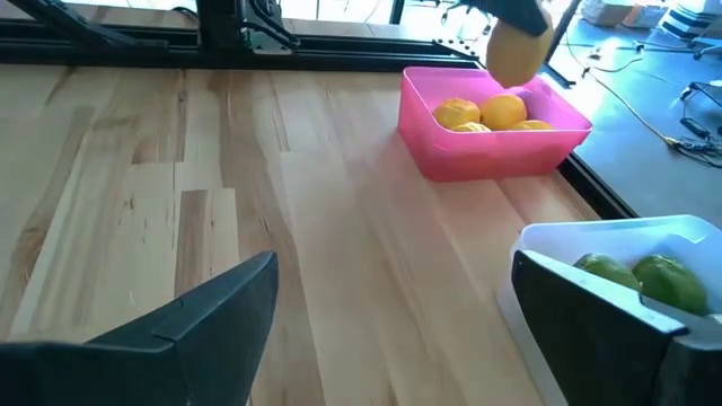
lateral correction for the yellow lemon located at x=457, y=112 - 8.6 cm right
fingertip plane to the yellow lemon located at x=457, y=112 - 31.4 cm
